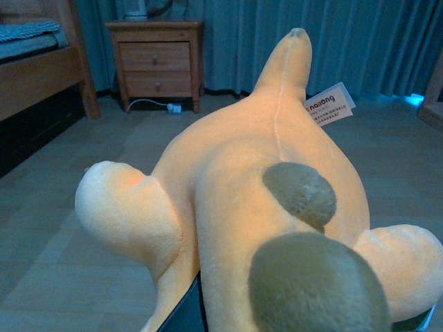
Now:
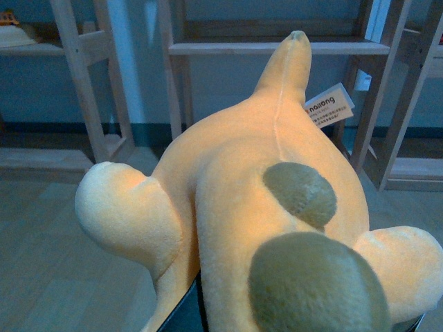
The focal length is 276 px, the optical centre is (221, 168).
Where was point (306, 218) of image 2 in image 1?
on the gripper
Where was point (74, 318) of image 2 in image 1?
[74, 318]
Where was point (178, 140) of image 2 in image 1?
[177, 138]
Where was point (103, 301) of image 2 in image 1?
[103, 301]
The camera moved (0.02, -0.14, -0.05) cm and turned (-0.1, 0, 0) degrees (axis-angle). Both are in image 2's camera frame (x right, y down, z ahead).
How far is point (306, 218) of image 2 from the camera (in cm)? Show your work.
Match in image 1: it moves with the camera, so can't triangulate
Estimated depth ≈ 6.4 cm
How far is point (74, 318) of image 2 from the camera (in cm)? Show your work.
Match in image 1: (74, 318)
Lens distortion: small
Corrected for the turn = (74, 318) rotated by (0.1, 0, 0) degrees = (74, 317)
Parallax in y = 317 - 318 = -1 px, too small to triangulate
Estimated depth ≈ 61.6 cm
